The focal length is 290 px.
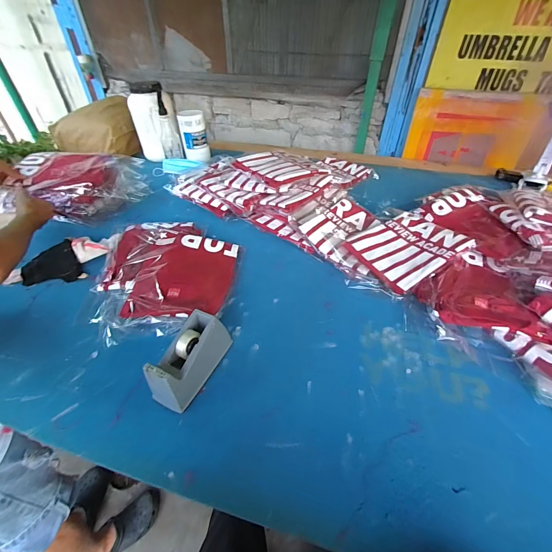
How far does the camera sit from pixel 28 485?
0.550 meters

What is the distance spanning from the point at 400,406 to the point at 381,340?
118 millimetres

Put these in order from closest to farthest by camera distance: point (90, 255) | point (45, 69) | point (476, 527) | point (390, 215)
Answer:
point (476, 527), point (90, 255), point (390, 215), point (45, 69)

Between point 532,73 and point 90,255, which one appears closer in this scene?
point 90,255

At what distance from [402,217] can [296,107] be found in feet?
2.863

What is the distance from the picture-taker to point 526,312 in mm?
512

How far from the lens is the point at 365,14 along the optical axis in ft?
3.602

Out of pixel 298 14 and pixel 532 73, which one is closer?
pixel 532 73

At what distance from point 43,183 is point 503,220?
3.938ft

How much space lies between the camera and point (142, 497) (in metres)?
1.051

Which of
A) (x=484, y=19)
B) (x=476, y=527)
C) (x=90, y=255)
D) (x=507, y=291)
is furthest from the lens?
(x=484, y=19)

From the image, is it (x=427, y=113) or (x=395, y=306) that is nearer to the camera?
(x=395, y=306)

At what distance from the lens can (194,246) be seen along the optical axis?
26.50 inches

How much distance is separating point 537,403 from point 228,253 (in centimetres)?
61.7

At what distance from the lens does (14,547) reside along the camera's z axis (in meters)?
0.575

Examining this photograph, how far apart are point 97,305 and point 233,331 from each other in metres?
0.290

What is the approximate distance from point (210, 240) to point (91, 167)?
49.7 centimetres

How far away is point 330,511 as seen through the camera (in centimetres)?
35.1

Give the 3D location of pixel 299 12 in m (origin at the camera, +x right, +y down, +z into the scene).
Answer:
(0.097, -1.062, 1.161)

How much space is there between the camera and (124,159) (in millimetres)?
1027

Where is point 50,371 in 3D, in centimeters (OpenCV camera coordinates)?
(-36.0, 15.3, 45.9)

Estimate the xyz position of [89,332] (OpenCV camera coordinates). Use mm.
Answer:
(-344, 104, 532)

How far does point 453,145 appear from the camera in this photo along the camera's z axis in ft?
3.920
